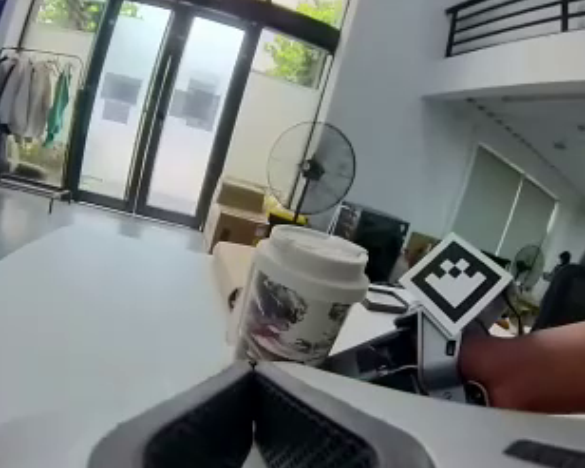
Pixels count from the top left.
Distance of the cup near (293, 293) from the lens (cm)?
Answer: Looks like 18.5 cm.
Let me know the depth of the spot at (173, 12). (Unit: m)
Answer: 2.431 m.
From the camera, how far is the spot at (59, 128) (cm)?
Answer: Roughly 211.3 cm.
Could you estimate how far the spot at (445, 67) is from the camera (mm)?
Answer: 3027 mm.
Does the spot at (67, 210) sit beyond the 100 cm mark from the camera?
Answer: Yep.
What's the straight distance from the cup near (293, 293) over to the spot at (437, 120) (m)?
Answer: Around 4.089 m, point to point.
